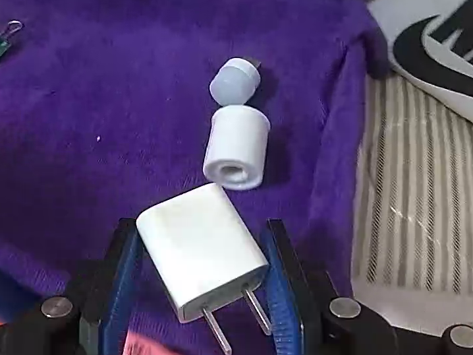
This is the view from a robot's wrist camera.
1. Scanning upward from the bottom edge of the image, which of the white roll or the pale cap at <236, 82> do you hit first?
The white roll.
2. If both were the same real size, which would look smaller in the photo: the white plug adapter or the pale cap at <236, 82>?
The pale cap.
3. Is `depth(the white plug adapter) - depth(the pale cap at <236, 82>)` positive or negative?
Negative.
